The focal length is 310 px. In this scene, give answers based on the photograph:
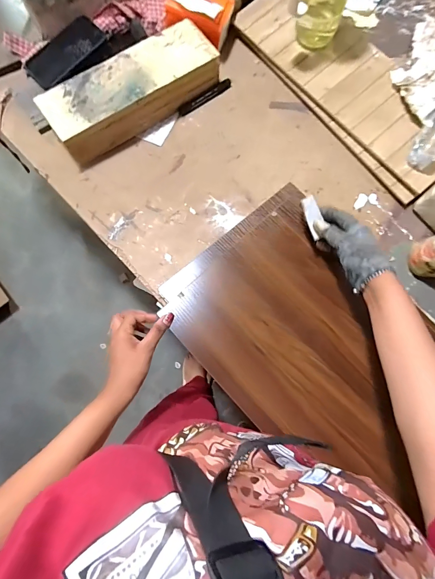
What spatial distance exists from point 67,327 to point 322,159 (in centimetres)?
132.3

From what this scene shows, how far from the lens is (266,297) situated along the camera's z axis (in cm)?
52.8

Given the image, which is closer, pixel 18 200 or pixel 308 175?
pixel 308 175

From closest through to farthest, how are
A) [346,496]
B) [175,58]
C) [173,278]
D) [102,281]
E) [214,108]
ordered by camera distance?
1. [346,496]
2. [173,278]
3. [175,58]
4. [214,108]
5. [102,281]

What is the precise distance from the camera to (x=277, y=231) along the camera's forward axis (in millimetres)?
555

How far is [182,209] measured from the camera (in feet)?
1.972

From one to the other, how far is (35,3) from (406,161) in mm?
775

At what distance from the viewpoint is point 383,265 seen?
1.354ft

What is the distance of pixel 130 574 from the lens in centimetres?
17.0

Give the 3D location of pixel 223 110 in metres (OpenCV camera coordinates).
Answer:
(0.013, -0.375, 0.646)

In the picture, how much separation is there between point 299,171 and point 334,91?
0.568 feet

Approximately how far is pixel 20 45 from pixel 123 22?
0.219 metres

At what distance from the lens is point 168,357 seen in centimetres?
137.5

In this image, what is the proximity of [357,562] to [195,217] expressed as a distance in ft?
1.732

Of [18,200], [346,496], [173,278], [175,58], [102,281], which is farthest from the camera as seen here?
[18,200]

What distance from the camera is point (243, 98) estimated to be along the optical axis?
65.2cm

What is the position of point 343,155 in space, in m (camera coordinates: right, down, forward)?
(0.258, -0.275, 0.632)

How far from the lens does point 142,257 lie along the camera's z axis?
22.44 inches

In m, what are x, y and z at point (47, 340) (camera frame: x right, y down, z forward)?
(-0.817, 0.246, 1.485)

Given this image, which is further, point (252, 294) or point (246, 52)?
point (246, 52)

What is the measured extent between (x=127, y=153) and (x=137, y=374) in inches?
17.17

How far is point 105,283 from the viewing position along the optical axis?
1430mm

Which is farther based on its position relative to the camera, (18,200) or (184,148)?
(18,200)
